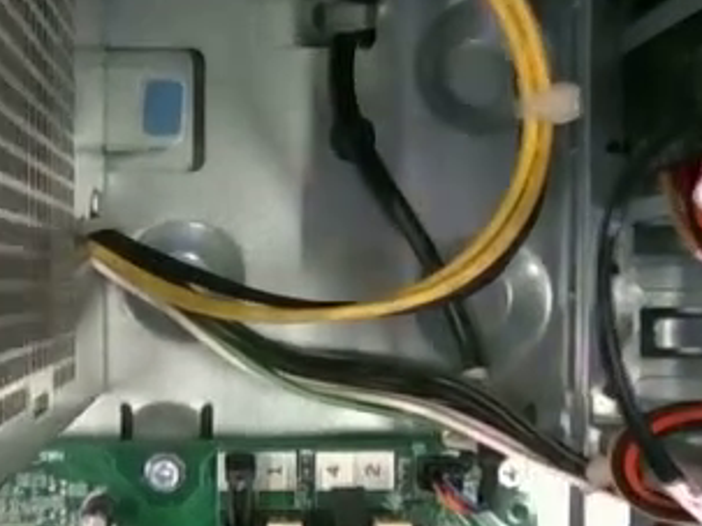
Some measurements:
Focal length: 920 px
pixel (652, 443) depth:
140 millimetres.
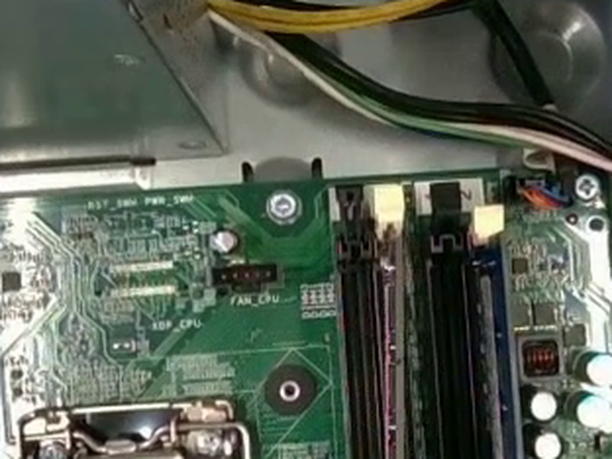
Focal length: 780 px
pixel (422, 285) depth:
172 millimetres.
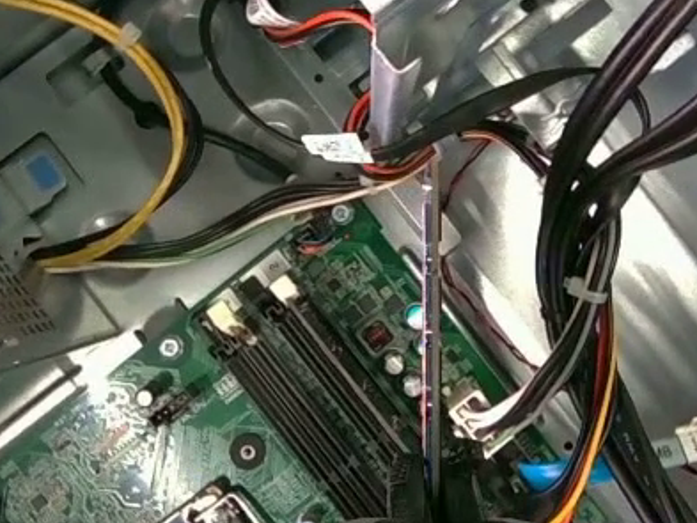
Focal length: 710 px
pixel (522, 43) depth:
197 millimetres.
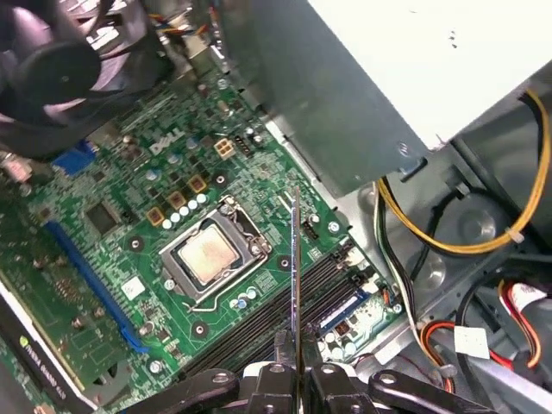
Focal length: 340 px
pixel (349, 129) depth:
150 millimetres.
